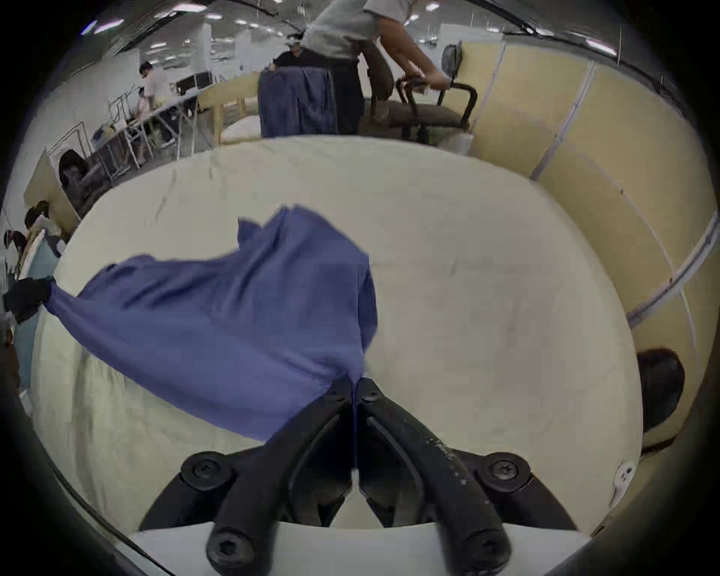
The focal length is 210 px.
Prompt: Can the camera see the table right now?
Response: yes

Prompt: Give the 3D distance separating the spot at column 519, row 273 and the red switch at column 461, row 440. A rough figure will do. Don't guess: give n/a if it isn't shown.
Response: n/a

